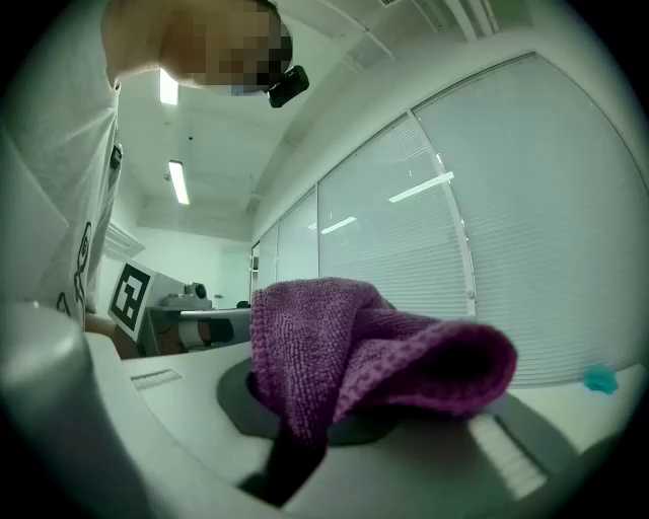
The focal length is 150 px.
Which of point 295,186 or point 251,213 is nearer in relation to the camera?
point 295,186

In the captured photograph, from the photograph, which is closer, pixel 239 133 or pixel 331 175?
pixel 331 175

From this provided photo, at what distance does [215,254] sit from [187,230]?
3.175 feet

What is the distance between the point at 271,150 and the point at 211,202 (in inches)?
91.94

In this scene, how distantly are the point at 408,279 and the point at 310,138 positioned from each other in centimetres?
221.7

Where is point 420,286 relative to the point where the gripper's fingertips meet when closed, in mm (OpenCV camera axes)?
(524, 118, 605)

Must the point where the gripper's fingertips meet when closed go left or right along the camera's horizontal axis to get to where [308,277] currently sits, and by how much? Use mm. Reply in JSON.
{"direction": "left", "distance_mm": 122}

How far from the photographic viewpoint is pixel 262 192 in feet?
10.903

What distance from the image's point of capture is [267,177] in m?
2.903

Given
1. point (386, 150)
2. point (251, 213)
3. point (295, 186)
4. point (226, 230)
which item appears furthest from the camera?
point (251, 213)

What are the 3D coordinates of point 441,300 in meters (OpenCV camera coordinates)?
(0.581, 0.227, 0.613)

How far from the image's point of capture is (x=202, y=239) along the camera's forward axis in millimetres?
3295

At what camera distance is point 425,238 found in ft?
2.346

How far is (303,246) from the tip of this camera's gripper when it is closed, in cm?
163.5

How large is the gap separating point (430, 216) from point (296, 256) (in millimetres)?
1454

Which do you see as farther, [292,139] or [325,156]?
[292,139]

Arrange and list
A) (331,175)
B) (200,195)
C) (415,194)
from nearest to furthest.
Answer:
(415,194) < (331,175) < (200,195)

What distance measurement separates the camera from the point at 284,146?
87.02 inches

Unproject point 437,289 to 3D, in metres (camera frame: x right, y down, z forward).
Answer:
(0.570, 0.175, 0.637)

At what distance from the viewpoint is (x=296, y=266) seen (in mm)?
1809

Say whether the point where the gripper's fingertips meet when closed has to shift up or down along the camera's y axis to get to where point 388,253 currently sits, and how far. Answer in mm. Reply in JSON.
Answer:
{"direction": "up", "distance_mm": 52}

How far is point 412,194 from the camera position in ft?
2.579

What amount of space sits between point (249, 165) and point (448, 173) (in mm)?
2999

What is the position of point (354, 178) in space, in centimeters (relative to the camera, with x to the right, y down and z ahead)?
(27.5, -62.2, 118.6)

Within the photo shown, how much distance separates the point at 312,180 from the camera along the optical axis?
5.567 feet

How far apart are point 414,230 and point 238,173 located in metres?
3.204

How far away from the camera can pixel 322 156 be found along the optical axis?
5.223ft
